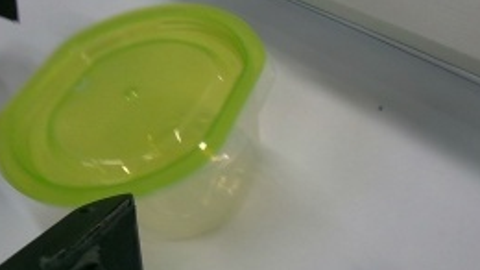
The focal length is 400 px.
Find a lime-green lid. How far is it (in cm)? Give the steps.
Location: (119, 119)
Edge pixels: (2, 169), (259, 40)
Apparent size = sqrt((259 - 2)^2 + (169 - 40)^2) = 288 px
True size ≈ 10.5 cm
Distance = focal length * true size / apparent size = 400 * 10.5 / 288 = 14.6 cm
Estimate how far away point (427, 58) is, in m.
0.215
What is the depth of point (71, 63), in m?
0.169
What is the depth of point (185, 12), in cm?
17.1
